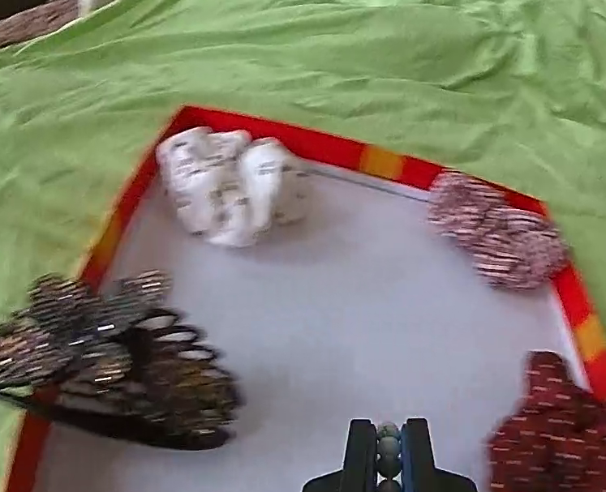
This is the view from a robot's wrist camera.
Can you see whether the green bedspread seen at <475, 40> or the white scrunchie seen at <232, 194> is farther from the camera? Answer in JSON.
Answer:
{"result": "green bedspread"}
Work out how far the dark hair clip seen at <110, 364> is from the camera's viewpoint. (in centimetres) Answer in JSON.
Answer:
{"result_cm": 13.3}
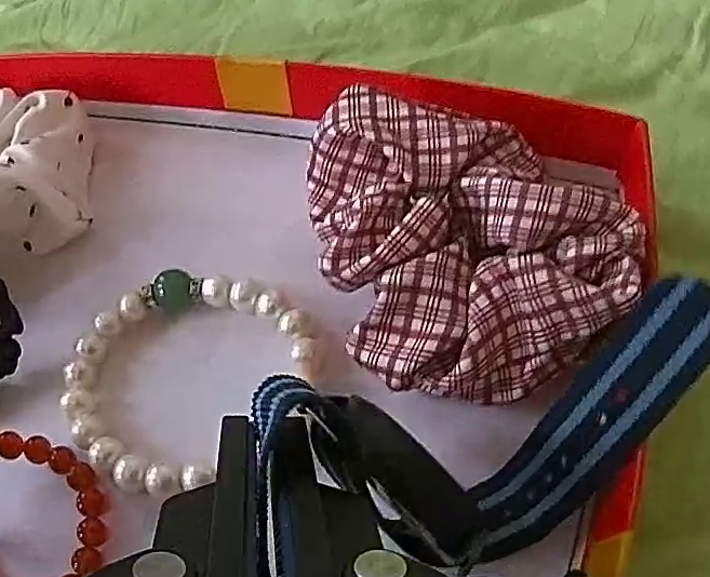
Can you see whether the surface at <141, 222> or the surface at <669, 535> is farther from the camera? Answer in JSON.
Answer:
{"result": "surface at <141, 222>"}
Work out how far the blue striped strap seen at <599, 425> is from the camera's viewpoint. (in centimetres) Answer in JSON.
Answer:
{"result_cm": 13.1}
